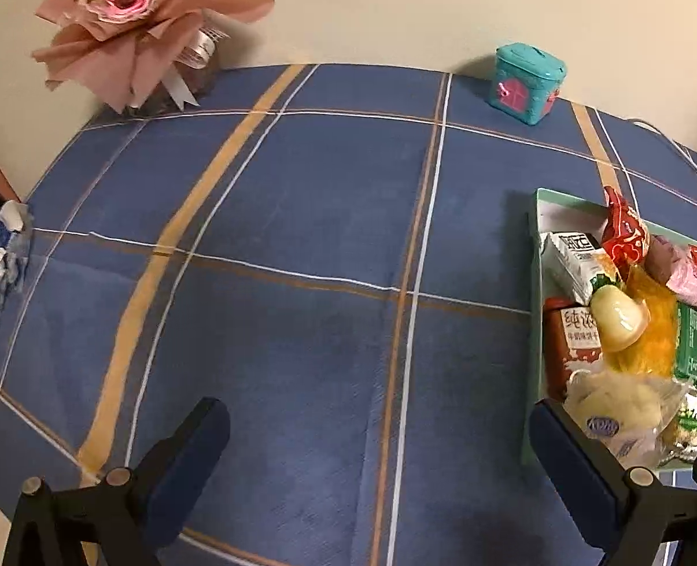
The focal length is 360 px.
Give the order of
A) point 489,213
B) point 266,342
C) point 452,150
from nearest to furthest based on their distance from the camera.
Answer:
point 266,342
point 489,213
point 452,150

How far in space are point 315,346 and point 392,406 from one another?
0.07 m

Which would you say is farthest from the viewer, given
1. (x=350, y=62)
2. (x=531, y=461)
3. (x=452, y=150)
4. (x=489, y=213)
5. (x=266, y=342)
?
(x=350, y=62)

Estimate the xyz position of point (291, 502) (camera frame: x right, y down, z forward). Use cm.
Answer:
(-3.8, 13.7, 19.2)

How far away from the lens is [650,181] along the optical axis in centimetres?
31.8

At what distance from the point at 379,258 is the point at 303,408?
130 millimetres

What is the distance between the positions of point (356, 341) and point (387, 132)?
0.24m

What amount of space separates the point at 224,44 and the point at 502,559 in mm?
722

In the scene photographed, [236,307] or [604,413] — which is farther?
[236,307]

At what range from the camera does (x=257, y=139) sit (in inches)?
14.90

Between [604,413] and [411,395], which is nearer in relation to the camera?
[604,413]

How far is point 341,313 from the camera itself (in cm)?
25.8

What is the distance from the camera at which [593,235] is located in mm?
277

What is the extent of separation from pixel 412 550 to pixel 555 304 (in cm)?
19.1

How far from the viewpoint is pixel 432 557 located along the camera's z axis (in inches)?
6.52

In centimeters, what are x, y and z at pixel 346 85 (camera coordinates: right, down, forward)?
(-0.8, -26.8, 43.1)

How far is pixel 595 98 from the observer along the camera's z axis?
0.39m

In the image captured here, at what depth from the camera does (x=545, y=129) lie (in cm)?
36.8

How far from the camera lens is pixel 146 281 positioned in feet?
0.95

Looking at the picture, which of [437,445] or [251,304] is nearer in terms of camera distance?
[437,445]

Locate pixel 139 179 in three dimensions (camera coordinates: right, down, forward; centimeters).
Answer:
(-25.7, -12.8, 36.9)

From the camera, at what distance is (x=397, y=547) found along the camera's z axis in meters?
0.17

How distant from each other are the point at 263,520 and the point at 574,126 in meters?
0.55
